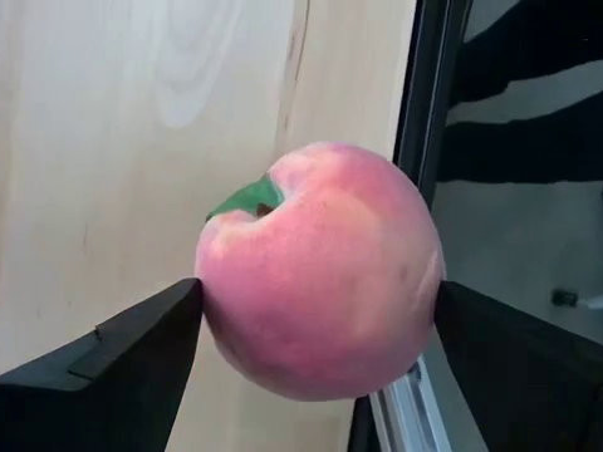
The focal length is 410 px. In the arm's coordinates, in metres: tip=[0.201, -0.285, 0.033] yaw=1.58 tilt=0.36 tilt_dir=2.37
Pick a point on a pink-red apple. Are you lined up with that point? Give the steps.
Pink-red apple: at (318, 269)
Spot straight below the gripper: (326, 300)
Gap right in the image ~ -0.008 m
Gap up in the image ~ 0.012 m
Image right, in the arm's axes = (cos(yaw), sin(yaw)) = (cos(1.58), sin(1.58)) = (-0.009, 1.000)
Image up, in the arm's axes = (-sin(yaw), cos(yaw)) = (-1.000, -0.009)
Move = gap right * image right + gap up * image up = -0.008 * (-0.009, 1.000) + 0.012 * (-1.000, -0.009) = (-0.012, -0.008) m
New position = tip + move = (0.201, -0.285) + (-0.012, -0.008) = (0.189, -0.293) m
Distance to move = sqrt((-0.012)**2 + (-0.008)**2) = 0.014 m
Lined up (within 0.02 m)? 0.014 < 0.02, so yes
